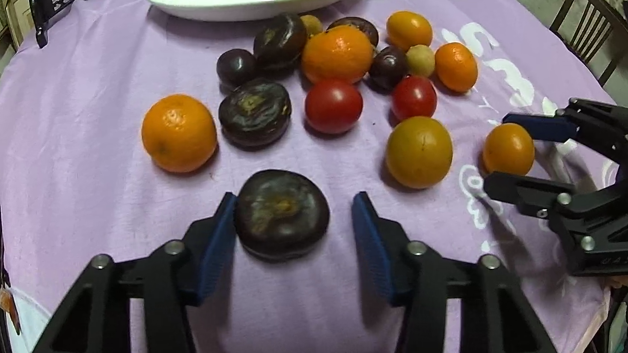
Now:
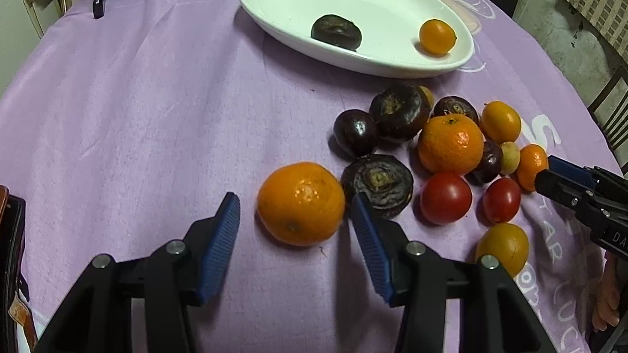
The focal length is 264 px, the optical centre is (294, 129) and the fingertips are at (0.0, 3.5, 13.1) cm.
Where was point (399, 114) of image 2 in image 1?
[274, 41]
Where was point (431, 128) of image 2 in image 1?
[308, 44]
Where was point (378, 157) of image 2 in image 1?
[251, 83]
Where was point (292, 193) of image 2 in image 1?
[159, 120]
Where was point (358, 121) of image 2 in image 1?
[234, 58]
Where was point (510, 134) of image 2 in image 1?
[418, 38]
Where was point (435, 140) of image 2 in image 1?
[311, 52]
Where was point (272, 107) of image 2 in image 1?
[171, 70]
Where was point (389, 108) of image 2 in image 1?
[267, 39]
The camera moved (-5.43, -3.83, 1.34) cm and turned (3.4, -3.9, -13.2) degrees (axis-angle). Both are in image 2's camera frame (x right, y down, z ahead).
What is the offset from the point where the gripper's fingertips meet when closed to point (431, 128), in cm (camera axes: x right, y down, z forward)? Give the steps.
Match in image 1: (308, 44)
Lens distortion: too large to triangulate
Estimated depth ≈ 14.6 cm
Right of the camera ≈ 8.4 cm
Down from the camera ≈ -0.1 cm
From the fingertips = (right, down, depth) - fingertips = (8.4, -0.1, 14.6) - (0.0, 3.5, 13.1) = (8.4, -3.6, 1.5) cm
Between the fingers? no
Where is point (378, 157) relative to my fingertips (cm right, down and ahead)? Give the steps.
Match in image 1: (251, 83)
Lens distortion: small
With the camera's turn undone = (251, 83) rotated by (-3.4, 3.9, 13.2) degrees = (279, 93)
Disparity in x = 279 - 378 = -99 px
Pixels from centre = 279 - 294 = -15 px
Depth = (focal length * move right - pixels from centre * move ahead) / disparity = (264 * (-5.43) - (-15) * 1.34) / (-99) = (-1433.52 - (-20.1)) / (-99) = -1413.42 / (-99) = 14.3 cm
Right of the camera ≈ 4.7 cm
Down from the camera ≈ 1.6 cm
From the fingertips = (right, down, depth) - fingertips = (4.7, 1.6, 14.3) - (0.0, 3.5, 13.1) = (4.7, -1.9, 1.2) cm
Between the fingers? no
